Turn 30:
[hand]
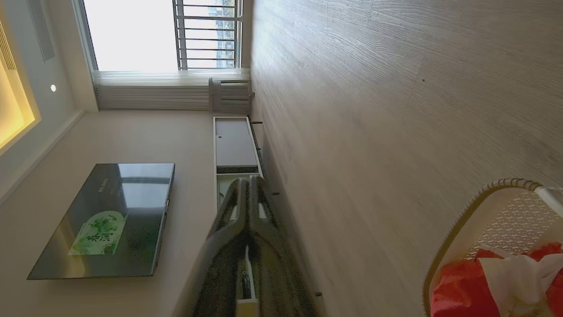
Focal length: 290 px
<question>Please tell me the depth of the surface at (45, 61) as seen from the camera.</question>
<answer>around 10 feet</answer>
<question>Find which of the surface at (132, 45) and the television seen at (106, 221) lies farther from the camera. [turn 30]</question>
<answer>the surface at (132, 45)</answer>
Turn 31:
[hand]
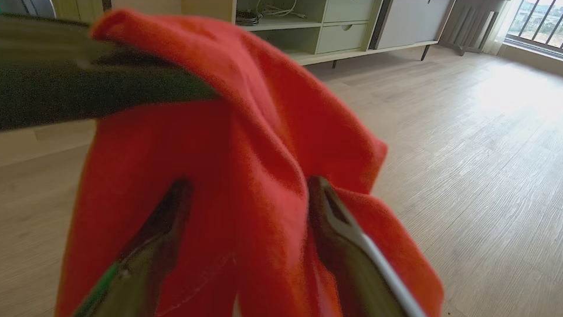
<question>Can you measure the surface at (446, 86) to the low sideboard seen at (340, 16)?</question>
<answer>around 3 feet</answer>
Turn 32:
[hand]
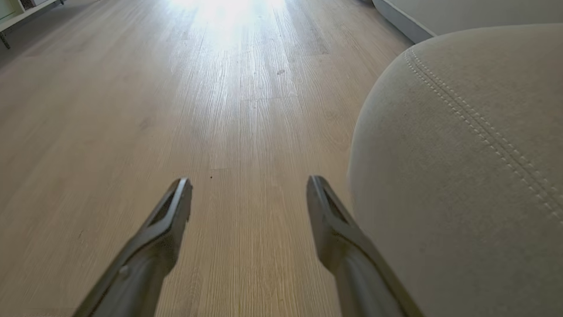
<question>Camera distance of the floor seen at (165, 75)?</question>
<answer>around 3 feet</answer>
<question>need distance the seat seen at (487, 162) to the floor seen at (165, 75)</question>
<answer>around 3 feet</answer>
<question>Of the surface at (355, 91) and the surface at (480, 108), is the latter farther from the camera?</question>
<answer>no</answer>
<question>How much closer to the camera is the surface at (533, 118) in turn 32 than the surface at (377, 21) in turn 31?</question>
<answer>5 feet</answer>
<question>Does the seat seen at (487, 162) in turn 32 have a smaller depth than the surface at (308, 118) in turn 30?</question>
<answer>yes</answer>
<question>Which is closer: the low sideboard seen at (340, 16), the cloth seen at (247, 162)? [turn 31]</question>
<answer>the cloth</answer>
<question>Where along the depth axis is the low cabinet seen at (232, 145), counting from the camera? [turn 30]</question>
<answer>around 8 feet</answer>
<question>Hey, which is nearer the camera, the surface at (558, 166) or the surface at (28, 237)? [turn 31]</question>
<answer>the surface at (28, 237)</answer>
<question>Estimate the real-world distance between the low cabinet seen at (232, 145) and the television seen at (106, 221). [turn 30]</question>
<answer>around 4 feet</answer>
